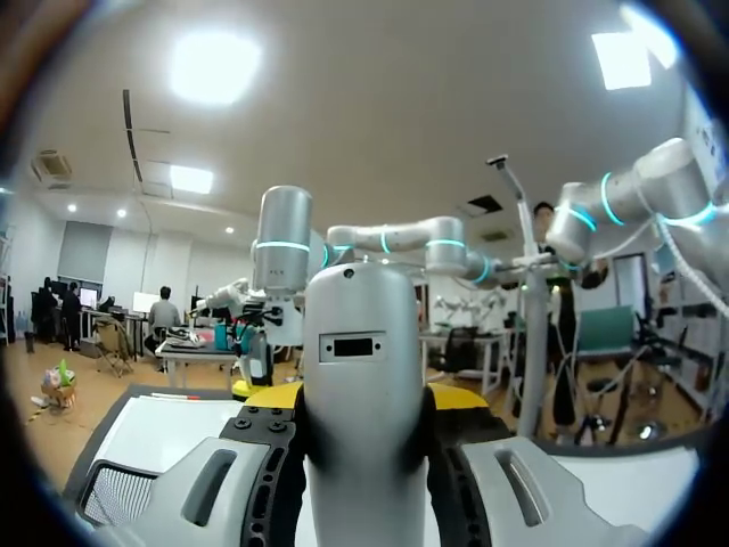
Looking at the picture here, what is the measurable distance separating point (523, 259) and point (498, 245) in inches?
172.49

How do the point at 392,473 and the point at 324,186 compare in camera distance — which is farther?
the point at 324,186

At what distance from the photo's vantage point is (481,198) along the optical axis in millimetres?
2974

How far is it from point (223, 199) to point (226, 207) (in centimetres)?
26.5

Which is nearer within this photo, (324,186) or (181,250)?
(324,186)

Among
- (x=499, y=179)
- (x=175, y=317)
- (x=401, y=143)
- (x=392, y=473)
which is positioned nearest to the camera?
(x=392, y=473)

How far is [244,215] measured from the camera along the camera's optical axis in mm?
3495

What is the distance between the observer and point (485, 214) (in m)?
3.421

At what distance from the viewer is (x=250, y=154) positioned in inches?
83.61

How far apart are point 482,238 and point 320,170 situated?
3.410 meters

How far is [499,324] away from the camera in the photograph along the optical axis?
4406mm

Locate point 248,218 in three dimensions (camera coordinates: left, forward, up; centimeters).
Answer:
(201.0, 354.2, 105.9)

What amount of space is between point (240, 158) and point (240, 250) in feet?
9.650

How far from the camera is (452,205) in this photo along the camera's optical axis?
128.43 inches

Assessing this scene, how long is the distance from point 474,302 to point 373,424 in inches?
141.86

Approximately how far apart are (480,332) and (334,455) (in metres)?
3.249

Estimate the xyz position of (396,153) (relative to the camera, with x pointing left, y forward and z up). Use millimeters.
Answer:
(-273, 2225, 1327)

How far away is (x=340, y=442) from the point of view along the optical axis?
0.238 ft

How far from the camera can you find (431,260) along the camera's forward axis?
72.5 cm

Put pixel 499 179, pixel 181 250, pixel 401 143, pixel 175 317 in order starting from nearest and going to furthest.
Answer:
pixel 401 143
pixel 499 179
pixel 175 317
pixel 181 250

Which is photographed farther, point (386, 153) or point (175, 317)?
point (175, 317)

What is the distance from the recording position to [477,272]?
2.706ft

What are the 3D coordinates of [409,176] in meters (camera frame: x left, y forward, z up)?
(-0.462, 2.638, 1.255)
